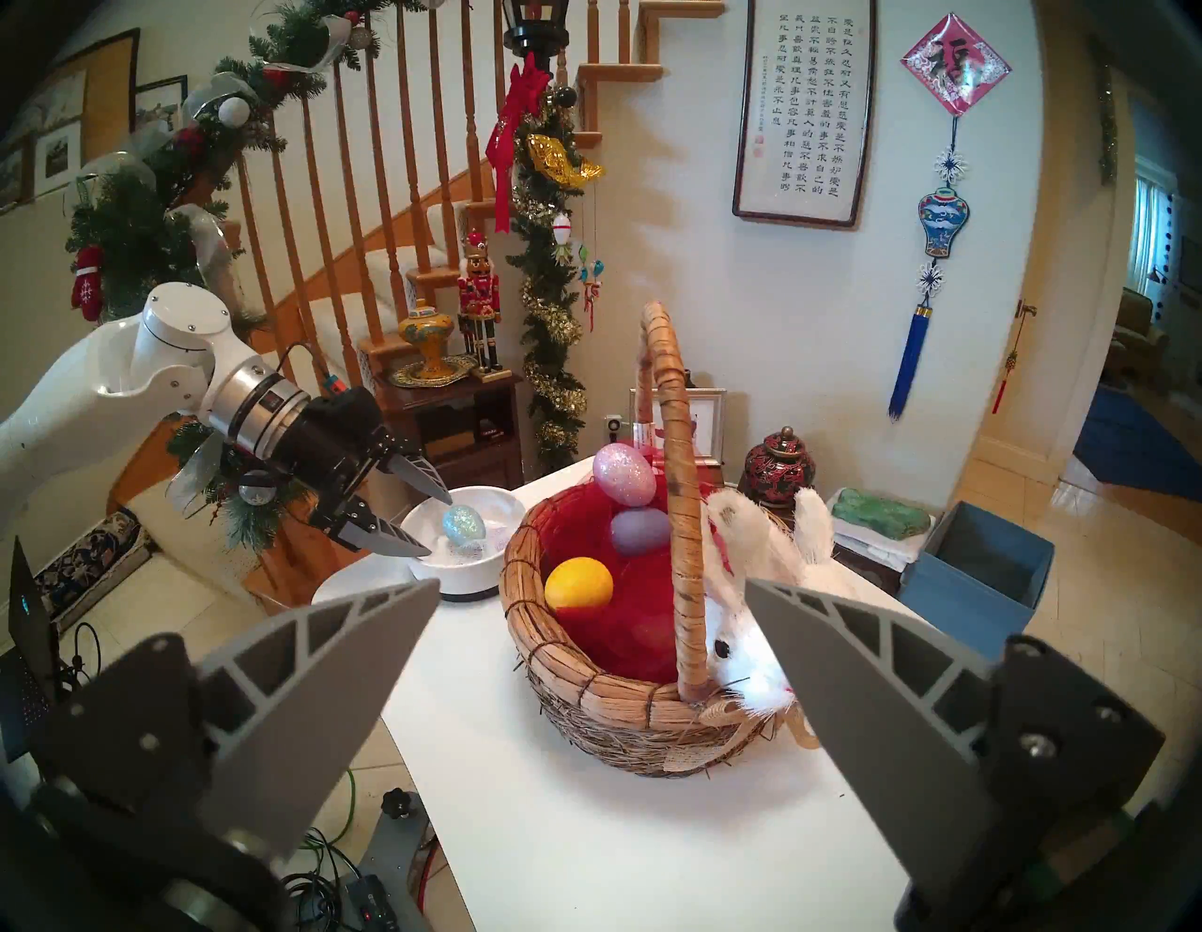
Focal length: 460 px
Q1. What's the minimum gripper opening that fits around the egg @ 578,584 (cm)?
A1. 4.4

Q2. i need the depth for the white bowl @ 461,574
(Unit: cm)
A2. 42.1

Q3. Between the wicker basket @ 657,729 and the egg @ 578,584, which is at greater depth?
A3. egg

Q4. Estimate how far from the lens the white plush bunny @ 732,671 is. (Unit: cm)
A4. 20.4

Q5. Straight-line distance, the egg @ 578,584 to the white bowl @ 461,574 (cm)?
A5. 17.9

